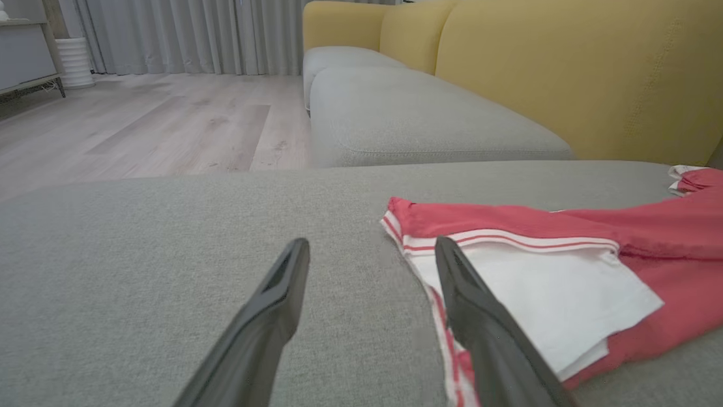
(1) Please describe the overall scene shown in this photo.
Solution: The photo shows a gray upholstered sofa with yellow backrests, on which a red and white piece of fabric with striped trim is lying. Two dark gripper fingers extend into view from the bottom edge. In the background there are a light wood floor, gray curtains, and part of a cabinet beside a white ribbed object.
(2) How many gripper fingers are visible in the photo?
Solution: Two gripper fingers are visible.
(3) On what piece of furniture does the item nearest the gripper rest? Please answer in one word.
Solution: Sofa
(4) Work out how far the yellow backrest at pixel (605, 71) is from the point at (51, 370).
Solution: About 0.943 m.
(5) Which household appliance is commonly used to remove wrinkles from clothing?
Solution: A clothes iron
